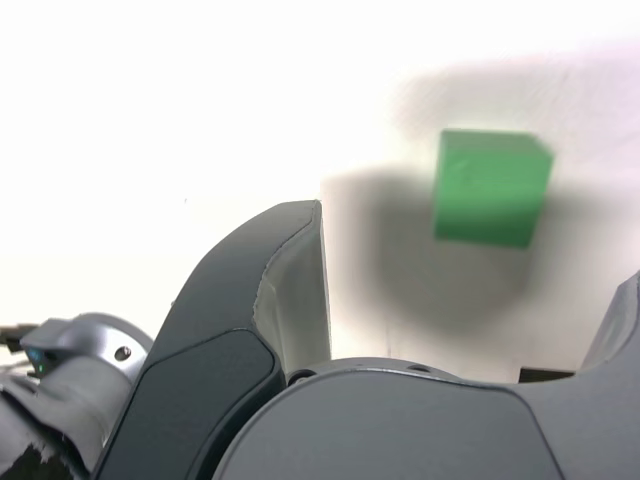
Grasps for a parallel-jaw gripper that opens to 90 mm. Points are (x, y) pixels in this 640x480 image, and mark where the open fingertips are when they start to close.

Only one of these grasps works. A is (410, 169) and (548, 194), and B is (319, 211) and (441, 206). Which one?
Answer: A

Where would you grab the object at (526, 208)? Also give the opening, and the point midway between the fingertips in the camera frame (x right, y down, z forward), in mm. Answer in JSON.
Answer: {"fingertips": [[409, 175], [551, 182]], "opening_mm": 62, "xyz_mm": [74, -28, 179]}

